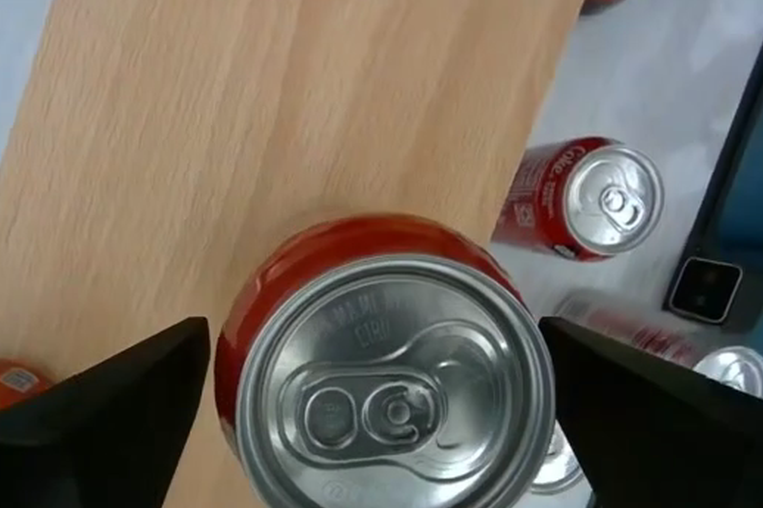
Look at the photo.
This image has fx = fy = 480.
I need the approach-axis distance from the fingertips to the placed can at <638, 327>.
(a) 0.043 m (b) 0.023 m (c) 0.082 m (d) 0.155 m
(d) 0.155 m

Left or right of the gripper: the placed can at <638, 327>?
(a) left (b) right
(b) right

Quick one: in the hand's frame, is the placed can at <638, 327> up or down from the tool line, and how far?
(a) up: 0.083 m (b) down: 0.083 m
(b) down: 0.083 m

